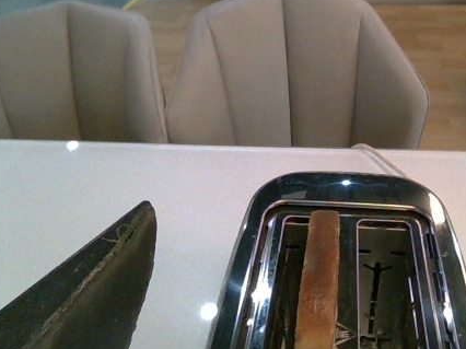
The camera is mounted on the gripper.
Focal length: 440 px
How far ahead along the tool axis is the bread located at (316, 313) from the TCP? 5.4 centimeters
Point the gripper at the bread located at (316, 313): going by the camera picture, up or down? down
